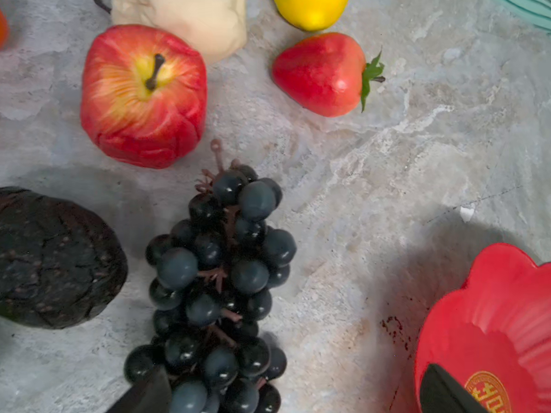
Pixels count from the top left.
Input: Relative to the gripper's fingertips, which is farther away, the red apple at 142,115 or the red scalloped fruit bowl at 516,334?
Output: red scalloped fruit bowl
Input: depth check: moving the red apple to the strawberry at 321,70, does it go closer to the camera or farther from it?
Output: farther
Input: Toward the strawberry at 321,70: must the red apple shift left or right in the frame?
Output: right
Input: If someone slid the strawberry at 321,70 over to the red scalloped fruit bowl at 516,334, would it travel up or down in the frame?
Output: down
